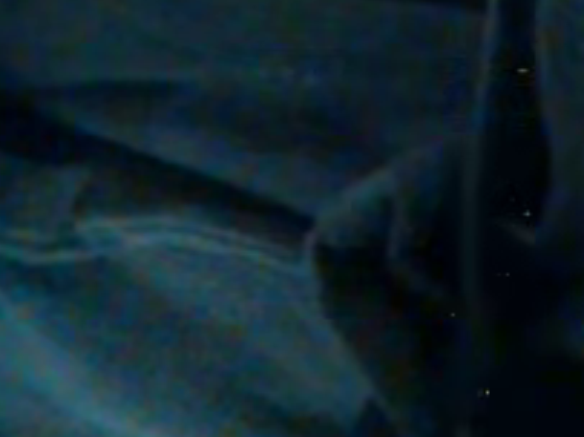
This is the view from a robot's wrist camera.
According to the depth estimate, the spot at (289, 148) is 5.7 inches from the camera.
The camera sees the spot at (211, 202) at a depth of 5.8 inches.
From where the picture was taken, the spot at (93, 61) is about 5.7 inches away.
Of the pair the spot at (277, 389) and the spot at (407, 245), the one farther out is the spot at (277, 389).
